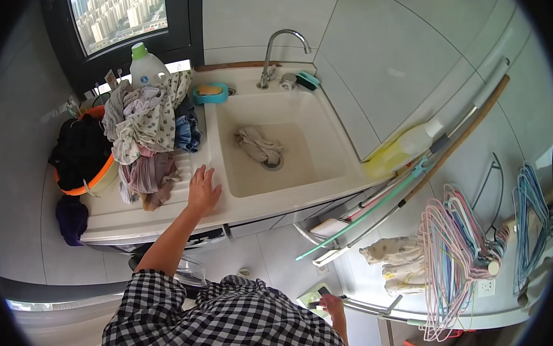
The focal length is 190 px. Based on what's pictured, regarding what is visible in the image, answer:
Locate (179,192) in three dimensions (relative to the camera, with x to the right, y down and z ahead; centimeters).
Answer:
(-29.0, 5.9, 52.8)

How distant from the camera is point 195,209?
44.1cm

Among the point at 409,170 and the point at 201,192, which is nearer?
the point at 201,192

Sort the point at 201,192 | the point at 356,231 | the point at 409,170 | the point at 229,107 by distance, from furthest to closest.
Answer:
the point at 356,231, the point at 229,107, the point at 409,170, the point at 201,192

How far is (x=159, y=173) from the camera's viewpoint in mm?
481

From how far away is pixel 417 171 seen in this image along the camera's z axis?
0.557 meters

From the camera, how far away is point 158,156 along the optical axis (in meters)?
0.490

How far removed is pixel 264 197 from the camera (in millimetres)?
584

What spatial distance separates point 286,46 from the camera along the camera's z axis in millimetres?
700

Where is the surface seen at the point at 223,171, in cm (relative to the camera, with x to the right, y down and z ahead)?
(-16.3, -0.5, 57.9)

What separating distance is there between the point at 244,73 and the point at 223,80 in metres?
0.091

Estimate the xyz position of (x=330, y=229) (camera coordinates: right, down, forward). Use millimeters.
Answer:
(343, 361, 1162)

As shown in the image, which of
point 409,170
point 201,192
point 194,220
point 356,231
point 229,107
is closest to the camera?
point 194,220

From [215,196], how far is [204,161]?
0.149 metres

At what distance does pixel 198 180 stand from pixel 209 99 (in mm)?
360

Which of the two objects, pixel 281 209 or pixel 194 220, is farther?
pixel 281 209

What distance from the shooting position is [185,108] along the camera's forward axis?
58.9 cm

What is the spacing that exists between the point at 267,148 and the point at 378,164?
0.463 metres

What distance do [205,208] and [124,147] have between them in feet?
0.935

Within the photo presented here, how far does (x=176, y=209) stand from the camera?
52.0cm

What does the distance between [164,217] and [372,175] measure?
2.324ft

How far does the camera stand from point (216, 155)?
602 mm
